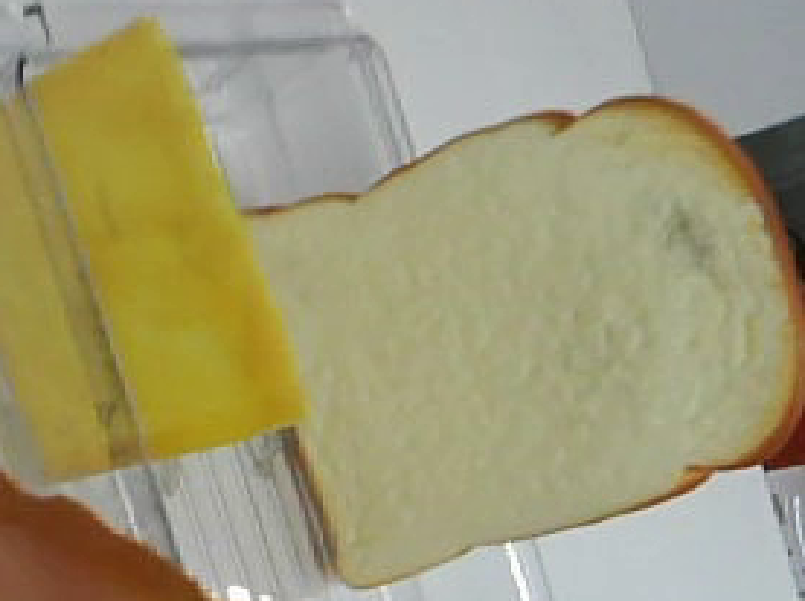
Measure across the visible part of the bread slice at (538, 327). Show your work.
Physical size ≈ 10.0 cm
Edge pixels: (481, 133), (594, 517)
Size in pixels = √((594 - 481)² + (517 - 133)²) = 400 px
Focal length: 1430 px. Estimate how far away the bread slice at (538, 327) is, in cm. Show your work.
Distance from the camera = focal length · physical size / size in pixels = 1430 · 10.0 / 400 = 35.8 cm
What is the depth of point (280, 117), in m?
0.41
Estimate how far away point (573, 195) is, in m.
0.35
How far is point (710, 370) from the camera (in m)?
0.35
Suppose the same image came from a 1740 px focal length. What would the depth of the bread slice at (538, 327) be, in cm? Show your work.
Distance from the camera = focal length · physical size / size in pixels = 1740 · 10.0 / 400 = 43.5 cm
